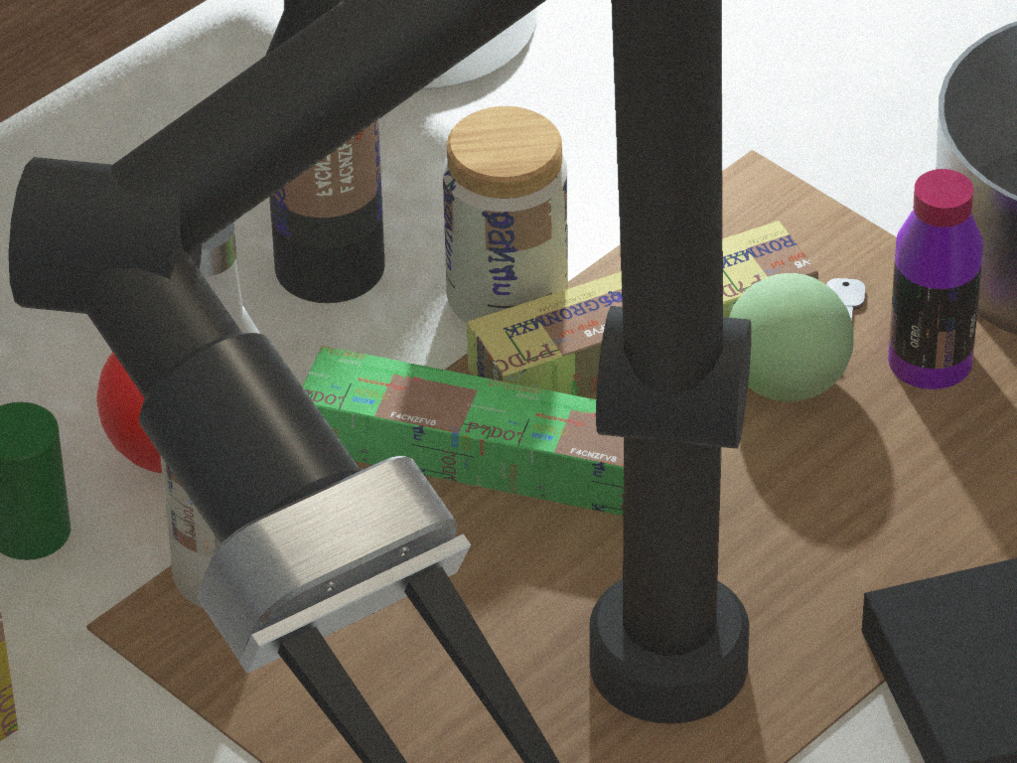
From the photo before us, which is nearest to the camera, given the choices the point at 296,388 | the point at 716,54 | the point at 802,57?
the point at 296,388

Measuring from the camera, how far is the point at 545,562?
2.10 metres

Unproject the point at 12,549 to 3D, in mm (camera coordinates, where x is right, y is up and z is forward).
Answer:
(-250, -85, 2106)

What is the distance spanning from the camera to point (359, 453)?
2149 millimetres

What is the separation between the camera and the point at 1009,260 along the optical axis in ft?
7.16

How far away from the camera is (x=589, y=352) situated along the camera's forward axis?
2165mm

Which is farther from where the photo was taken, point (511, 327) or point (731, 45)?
point (731, 45)

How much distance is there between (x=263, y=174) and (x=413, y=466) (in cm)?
13.0

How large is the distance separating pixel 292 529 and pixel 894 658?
0.54m

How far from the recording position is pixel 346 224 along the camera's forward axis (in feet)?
7.24

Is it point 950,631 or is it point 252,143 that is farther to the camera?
point 950,631

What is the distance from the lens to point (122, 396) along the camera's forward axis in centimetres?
210.9

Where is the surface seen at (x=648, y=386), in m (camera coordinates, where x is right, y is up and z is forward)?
(0.063, -0.002, 1.882)

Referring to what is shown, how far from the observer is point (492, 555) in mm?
2105

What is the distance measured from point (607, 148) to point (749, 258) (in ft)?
0.51

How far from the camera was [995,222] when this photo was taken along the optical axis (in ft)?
7.12

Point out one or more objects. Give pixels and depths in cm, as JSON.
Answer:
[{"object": "bottle", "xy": [936, 284], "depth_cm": 213.5}, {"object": "ball", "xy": [795, 336], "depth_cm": 213.5}]

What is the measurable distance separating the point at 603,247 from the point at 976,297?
0.22 metres
